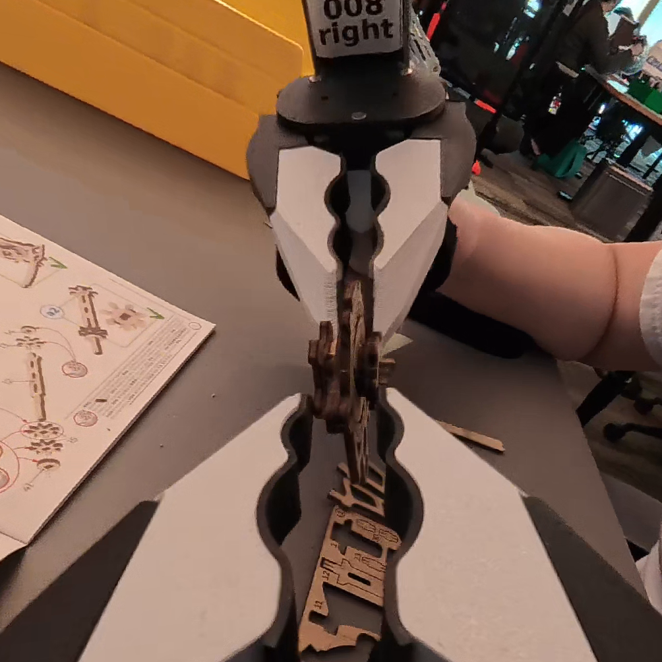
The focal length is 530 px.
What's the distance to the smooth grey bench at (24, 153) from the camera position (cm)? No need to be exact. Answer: 36 centimeters
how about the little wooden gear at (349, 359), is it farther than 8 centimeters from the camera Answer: yep
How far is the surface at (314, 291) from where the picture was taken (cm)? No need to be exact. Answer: 18 centimeters
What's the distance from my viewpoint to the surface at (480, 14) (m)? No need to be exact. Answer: 2.38 meters
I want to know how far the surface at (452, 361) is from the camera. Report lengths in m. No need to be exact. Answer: 0.38 meters
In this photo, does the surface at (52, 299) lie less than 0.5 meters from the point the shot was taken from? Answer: yep
